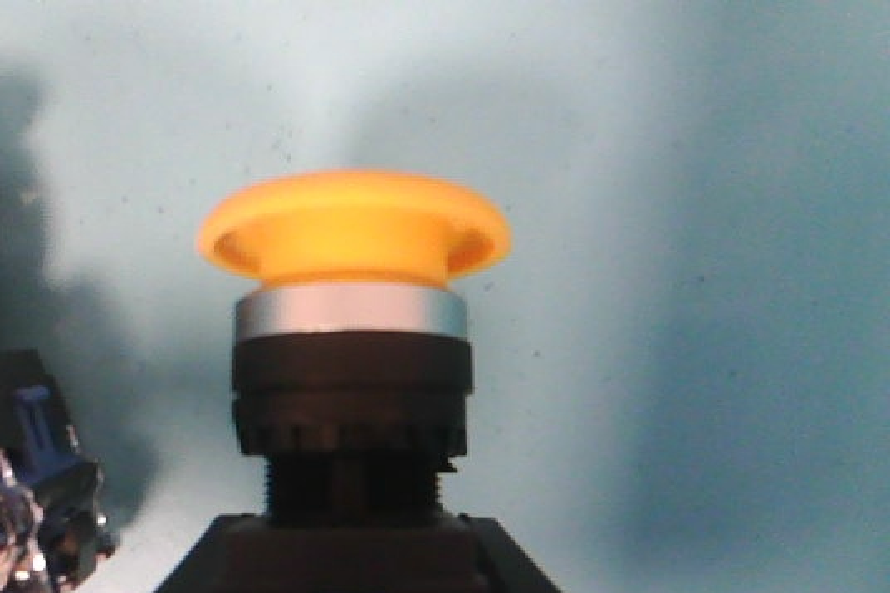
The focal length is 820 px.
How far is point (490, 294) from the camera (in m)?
0.16
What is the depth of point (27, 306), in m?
0.16
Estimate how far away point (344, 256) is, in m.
0.10
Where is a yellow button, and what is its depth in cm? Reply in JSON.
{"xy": [322, 225], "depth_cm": 10.1}
